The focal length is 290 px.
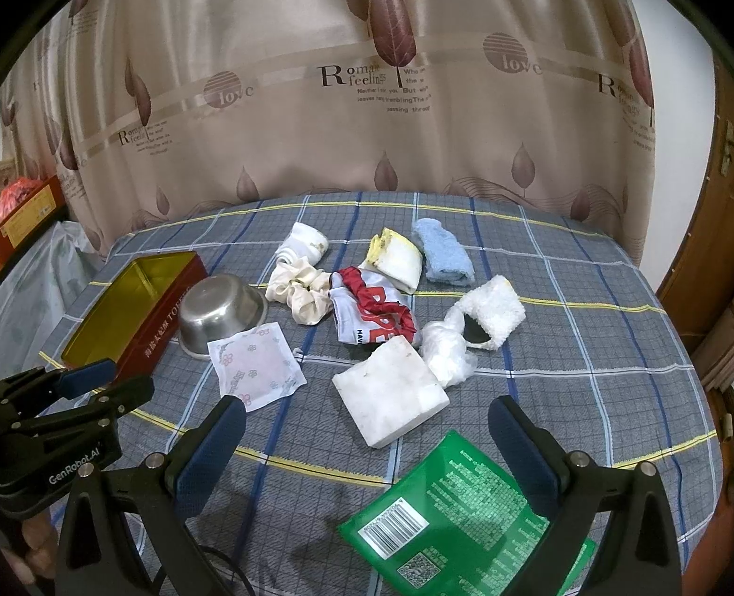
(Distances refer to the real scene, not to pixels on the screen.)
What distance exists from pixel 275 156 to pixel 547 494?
1.956ft

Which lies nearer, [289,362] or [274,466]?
[274,466]

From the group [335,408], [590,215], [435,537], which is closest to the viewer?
[435,537]

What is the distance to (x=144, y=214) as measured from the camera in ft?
2.027

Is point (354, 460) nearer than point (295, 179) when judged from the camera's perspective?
Yes

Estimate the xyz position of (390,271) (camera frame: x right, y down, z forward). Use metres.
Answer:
(0.027, -0.030, 0.330)

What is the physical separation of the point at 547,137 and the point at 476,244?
0.278m

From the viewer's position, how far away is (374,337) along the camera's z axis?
0.257m

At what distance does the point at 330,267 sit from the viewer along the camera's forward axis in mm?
395

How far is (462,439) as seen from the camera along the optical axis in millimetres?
153

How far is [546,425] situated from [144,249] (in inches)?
30.99

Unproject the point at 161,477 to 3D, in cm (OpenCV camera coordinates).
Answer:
(-5.6, 4.8, 5.2)

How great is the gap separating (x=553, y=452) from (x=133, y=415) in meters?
0.367

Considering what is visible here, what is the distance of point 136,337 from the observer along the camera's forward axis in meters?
0.254

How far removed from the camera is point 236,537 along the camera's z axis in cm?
14.8

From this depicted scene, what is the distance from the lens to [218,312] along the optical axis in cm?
28.9

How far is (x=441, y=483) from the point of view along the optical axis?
0.433 feet

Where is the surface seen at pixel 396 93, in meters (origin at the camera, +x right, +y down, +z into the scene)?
(0.045, -0.320, 0.366)

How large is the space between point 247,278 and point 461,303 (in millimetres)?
296

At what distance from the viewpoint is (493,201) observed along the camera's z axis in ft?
1.657

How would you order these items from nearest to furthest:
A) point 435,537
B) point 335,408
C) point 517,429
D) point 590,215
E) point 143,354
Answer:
point 517,429 → point 435,537 → point 335,408 → point 143,354 → point 590,215

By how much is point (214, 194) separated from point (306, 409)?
0.550 metres

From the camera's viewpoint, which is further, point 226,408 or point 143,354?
point 143,354
